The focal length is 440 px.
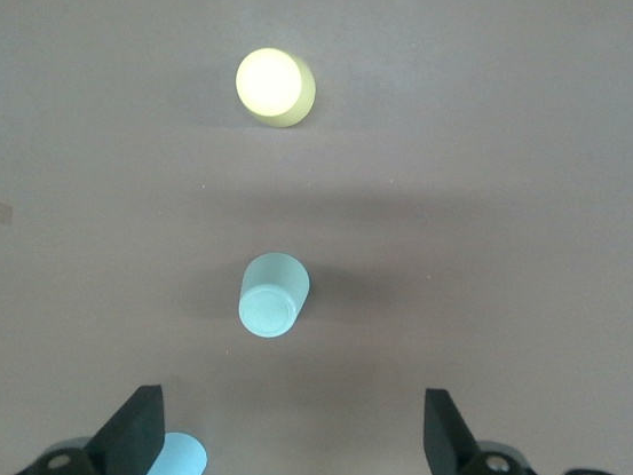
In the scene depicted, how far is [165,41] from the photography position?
455mm

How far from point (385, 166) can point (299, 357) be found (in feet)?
0.813

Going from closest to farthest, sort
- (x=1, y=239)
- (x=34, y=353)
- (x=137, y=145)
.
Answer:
1. (x=137, y=145)
2. (x=1, y=239)
3. (x=34, y=353)

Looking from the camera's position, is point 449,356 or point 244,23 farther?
point 449,356

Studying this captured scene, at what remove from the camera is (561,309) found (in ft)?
1.663

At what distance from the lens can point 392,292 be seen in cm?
51.0

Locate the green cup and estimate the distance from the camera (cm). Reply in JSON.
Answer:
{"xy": [271, 295], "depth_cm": 42.7}

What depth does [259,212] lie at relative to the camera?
0.494 m

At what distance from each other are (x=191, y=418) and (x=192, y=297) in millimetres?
165

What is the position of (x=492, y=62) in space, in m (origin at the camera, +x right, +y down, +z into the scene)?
(0.181, -0.180, 0.447)

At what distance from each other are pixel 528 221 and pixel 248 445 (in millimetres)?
438

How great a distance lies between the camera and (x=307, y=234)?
498mm

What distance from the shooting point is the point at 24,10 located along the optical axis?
1.485ft

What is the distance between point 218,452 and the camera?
572 mm

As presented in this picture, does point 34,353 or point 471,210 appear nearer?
point 471,210

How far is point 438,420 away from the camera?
5.08 inches

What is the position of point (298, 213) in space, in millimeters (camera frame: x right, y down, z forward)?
(-20, -27, 492)

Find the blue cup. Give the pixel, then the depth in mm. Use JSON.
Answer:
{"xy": [171, 469], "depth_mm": 519}

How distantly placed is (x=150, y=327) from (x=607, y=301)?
53.8 cm
